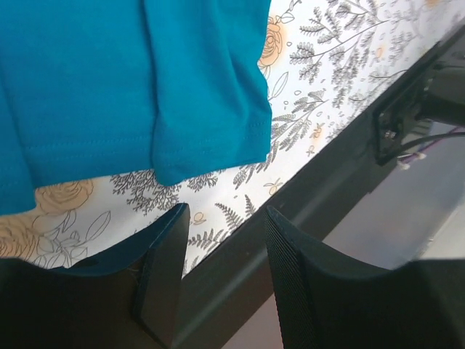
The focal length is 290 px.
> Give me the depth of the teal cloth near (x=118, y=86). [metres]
0.138 m.
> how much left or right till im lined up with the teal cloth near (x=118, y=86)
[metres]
Left by 0.051 m.
